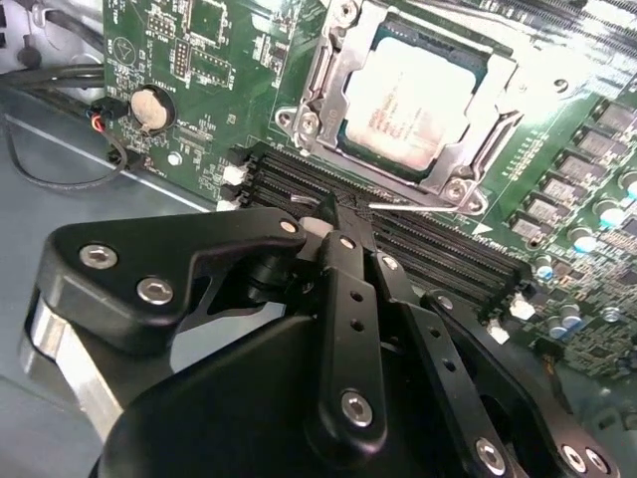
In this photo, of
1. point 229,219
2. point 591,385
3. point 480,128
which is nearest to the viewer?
point 229,219

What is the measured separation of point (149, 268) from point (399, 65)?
119mm

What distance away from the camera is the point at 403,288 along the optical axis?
4.51 inches

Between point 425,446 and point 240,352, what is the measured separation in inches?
1.47

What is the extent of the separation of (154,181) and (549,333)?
221mm

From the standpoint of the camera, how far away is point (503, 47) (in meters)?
0.138

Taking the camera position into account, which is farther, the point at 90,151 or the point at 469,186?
the point at 90,151

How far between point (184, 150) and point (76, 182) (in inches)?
2.28

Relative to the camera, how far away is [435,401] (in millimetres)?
74

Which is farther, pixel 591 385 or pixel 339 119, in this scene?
pixel 591 385

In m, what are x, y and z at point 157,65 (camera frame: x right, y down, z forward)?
(-0.075, -0.081, 0.185)

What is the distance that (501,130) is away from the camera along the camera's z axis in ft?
0.493

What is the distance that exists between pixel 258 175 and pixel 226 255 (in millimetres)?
109

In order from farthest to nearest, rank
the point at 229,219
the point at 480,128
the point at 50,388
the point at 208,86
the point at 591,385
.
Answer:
the point at 591,385 > the point at 208,86 > the point at 480,128 > the point at 229,219 > the point at 50,388

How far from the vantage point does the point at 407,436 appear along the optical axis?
0.231ft

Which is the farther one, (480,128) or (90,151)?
(90,151)

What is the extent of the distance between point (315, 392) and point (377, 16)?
13.2 cm

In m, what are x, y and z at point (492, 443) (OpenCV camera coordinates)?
(0.031, 0.036, 0.068)

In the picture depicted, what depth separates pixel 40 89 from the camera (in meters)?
0.231

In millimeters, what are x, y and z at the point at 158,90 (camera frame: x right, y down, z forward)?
(-76, -71, 190)

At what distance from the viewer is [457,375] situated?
8.2 cm

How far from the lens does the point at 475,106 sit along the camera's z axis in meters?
0.147

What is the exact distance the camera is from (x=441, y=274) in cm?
19.9
